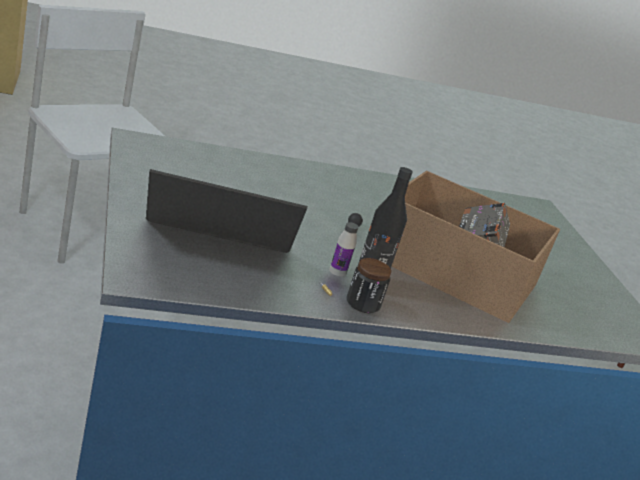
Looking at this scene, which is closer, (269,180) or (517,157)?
(269,180)

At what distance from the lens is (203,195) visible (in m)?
1.940

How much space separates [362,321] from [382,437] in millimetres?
360

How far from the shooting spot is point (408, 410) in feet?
5.264

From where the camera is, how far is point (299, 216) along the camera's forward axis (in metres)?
1.960

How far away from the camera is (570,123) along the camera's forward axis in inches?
267.17

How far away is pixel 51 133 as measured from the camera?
3192mm

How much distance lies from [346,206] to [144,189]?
56.0cm

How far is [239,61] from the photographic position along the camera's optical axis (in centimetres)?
601.5

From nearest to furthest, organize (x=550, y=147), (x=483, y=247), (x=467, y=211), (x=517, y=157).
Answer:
(x=483, y=247) < (x=467, y=211) < (x=517, y=157) < (x=550, y=147)

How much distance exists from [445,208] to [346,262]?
420mm

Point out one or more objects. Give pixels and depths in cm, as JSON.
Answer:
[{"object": "laptop", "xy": [222, 211], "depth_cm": 199.0}, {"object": "jar", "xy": [369, 285], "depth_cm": 192.9}]

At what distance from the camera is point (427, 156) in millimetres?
5333

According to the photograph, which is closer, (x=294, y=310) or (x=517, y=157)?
(x=294, y=310)

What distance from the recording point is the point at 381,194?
257.2 centimetres

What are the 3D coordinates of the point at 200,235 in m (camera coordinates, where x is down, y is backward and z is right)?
(-0.011, -2.084, -0.282)

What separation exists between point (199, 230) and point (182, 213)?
0.078m

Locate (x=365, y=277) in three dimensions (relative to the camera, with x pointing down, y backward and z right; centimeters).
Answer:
(8.2, -193.1, 9.9)
